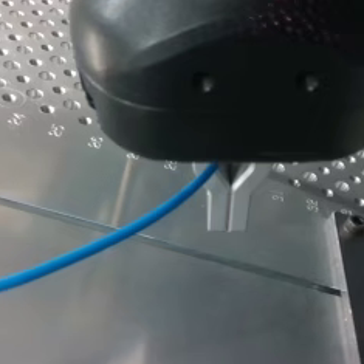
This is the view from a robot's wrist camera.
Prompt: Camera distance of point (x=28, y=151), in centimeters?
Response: Point (x=28, y=151) sits about 22.4 cm away.

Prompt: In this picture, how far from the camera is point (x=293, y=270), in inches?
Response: About 8.4 in from the camera.

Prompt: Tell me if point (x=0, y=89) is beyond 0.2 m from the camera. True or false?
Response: True

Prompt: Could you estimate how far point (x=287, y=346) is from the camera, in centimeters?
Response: About 18.2 cm from the camera.

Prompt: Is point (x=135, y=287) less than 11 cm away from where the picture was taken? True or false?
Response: False

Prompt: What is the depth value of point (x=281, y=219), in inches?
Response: Depth: 9.3 in.

